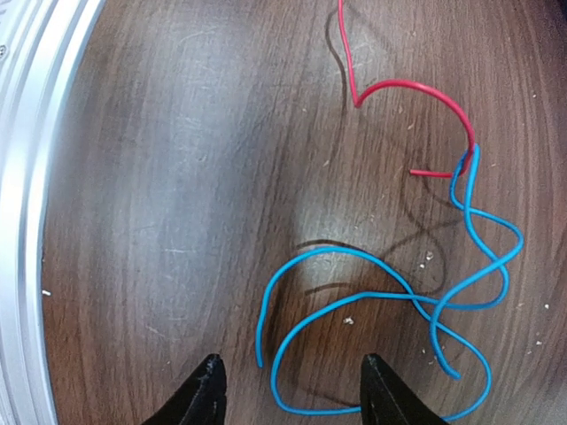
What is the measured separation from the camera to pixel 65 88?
0.389ft

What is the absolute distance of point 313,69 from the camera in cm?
11.9

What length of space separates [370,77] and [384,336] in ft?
0.37

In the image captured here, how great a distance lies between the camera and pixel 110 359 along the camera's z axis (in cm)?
11.8

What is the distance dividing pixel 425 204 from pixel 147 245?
119 millimetres

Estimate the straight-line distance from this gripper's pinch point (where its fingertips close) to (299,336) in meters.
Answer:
0.03

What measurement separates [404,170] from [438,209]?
0.02 metres

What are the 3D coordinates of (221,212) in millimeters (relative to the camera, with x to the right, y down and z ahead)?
(-27, 1, 118)

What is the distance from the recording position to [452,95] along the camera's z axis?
119 millimetres

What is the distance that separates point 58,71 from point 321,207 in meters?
0.16

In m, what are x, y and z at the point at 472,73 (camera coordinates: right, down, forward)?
(0.091, -0.068, 0.119)

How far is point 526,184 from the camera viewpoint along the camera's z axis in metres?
0.12

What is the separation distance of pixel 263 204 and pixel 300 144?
0.03m

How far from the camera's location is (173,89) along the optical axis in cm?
11.8

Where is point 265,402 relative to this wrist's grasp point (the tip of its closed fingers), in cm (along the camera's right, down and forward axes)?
(-1.2, 3.3, 2.6)

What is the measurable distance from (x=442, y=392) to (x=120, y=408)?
16.6 cm

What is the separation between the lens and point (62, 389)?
118 millimetres

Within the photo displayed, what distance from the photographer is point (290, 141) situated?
0.12m

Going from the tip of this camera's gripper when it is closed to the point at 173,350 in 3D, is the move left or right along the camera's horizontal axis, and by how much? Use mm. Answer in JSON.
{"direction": "left", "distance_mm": 53}

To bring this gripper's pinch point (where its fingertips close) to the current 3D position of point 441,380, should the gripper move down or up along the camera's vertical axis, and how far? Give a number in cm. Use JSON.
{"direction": "down", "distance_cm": 2.9}

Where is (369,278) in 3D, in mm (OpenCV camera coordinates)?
(34, 28, 118)

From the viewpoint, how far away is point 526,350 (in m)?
0.12
